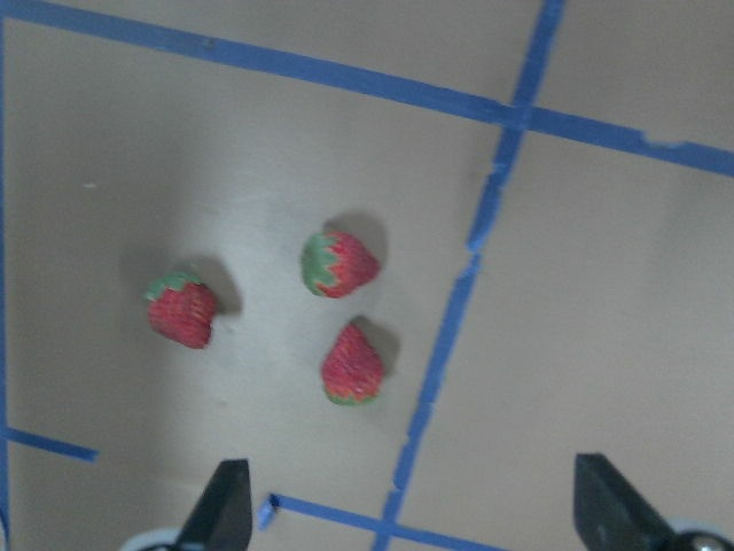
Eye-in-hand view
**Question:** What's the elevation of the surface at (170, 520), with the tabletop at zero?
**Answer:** approx. 0.0 cm

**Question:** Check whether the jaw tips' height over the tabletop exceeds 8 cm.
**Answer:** yes

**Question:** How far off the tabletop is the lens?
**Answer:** approx. 24.4 cm

